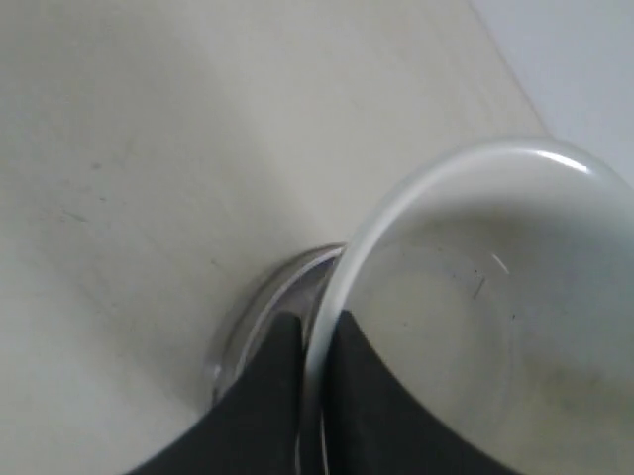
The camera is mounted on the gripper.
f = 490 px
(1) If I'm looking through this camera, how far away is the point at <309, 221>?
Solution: Estimated at 30.3 cm.
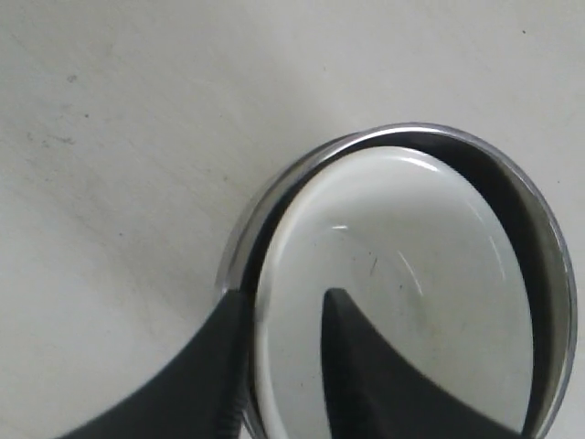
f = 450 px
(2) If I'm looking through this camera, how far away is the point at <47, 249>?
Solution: Estimated at 18.4 cm.
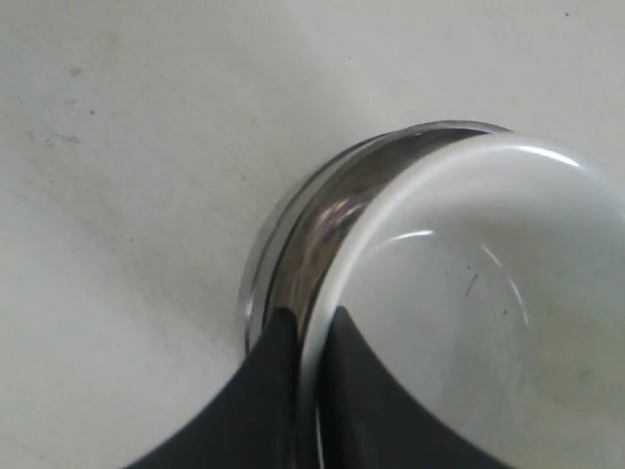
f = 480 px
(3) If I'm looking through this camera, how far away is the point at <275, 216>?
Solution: Estimated at 21.1 cm.
